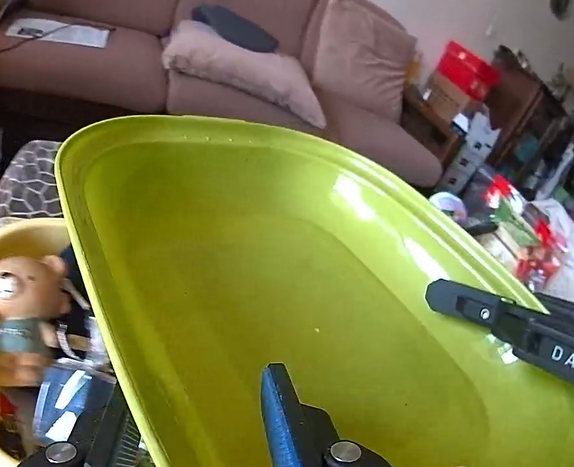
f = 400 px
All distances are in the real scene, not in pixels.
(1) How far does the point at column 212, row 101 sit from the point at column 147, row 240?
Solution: About 1030 mm
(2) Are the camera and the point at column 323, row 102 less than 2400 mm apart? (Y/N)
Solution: Y
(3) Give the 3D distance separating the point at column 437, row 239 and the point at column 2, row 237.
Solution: About 300 mm
